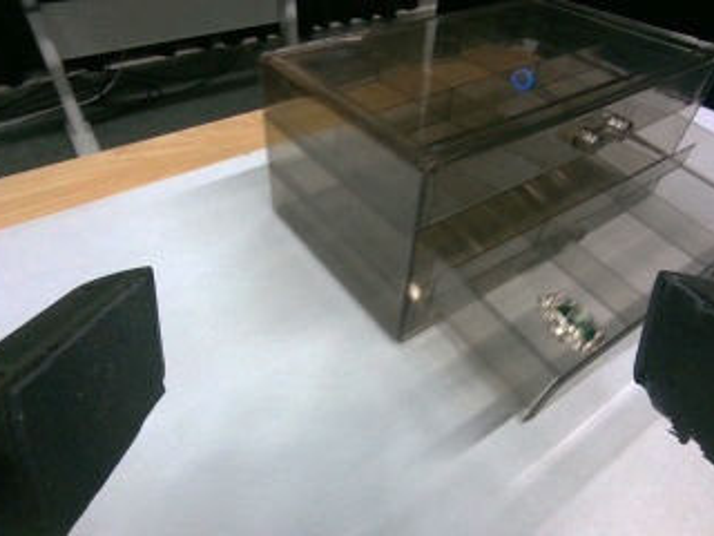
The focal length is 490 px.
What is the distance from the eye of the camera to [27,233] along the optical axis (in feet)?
0.978

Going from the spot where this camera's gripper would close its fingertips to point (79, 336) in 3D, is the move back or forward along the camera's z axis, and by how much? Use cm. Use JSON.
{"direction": "back", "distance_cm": 4.8}

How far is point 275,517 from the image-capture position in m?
0.188

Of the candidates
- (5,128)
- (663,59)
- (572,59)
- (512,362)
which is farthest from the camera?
(5,128)

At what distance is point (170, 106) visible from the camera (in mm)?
1732

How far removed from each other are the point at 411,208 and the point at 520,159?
6.1 centimetres

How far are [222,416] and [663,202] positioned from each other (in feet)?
1.065

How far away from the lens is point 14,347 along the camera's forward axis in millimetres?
62

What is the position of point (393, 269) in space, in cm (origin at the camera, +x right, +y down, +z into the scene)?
(1.7, 0.0, 21.9)

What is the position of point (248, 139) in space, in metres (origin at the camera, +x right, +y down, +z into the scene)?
(-0.094, -0.111, 0.418)

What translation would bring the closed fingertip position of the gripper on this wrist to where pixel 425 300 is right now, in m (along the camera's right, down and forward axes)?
(0.022, 0.007, 0.104)

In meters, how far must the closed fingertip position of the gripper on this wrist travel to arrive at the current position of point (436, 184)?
0.085

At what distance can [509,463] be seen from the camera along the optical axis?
206mm

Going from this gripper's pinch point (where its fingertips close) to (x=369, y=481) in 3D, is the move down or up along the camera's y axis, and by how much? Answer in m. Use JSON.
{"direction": "down", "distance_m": 0.080}

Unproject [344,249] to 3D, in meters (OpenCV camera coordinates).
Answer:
(-0.006, -0.010, 0.254)

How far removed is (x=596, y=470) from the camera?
20.6 cm

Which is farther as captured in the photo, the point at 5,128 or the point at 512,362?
the point at 5,128

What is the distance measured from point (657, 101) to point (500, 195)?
11.5 centimetres

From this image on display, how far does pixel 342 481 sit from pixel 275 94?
0.191m

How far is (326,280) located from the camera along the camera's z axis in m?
0.279

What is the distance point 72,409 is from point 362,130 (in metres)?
0.160

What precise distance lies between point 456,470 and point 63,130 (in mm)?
1804

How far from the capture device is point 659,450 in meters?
0.214

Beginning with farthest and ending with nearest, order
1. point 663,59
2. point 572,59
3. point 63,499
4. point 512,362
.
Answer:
1. point 572,59
2. point 663,59
3. point 512,362
4. point 63,499

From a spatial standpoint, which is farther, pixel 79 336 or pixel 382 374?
pixel 382 374

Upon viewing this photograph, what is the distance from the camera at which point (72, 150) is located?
1512mm

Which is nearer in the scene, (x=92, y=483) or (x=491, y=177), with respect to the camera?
(x=92, y=483)
